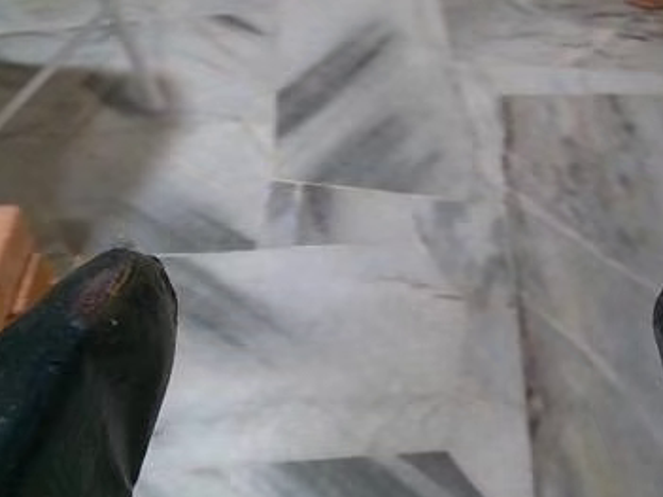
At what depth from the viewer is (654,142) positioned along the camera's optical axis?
1.19 m

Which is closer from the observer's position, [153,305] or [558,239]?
[153,305]

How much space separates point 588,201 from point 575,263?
0.12 metres

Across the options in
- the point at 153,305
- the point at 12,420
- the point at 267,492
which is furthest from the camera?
the point at 267,492

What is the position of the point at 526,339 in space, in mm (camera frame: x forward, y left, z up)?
(960, -243, -113)

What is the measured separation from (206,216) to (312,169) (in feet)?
0.57

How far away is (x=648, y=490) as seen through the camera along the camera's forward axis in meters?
0.84

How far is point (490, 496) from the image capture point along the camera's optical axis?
0.84 m

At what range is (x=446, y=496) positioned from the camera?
0.84 meters

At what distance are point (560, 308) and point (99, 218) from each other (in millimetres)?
643

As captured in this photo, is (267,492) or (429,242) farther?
(429,242)

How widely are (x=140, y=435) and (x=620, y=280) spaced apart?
101.2cm

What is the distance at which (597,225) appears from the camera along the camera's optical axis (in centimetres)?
107.9

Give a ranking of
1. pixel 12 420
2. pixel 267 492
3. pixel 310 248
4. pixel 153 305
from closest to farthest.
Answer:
pixel 12 420, pixel 153 305, pixel 267 492, pixel 310 248

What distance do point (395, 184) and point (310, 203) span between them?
130mm

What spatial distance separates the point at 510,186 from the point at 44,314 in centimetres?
109.6

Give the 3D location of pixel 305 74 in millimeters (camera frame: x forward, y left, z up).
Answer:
(1295, 45, 293)

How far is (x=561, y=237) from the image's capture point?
106.4 centimetres

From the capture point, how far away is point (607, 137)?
1.19m

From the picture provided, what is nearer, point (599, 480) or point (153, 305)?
point (153, 305)

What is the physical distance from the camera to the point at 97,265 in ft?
0.29

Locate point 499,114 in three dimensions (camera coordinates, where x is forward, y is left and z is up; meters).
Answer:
(1.229, -0.269, 0.216)

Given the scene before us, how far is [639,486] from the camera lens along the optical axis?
84.4cm
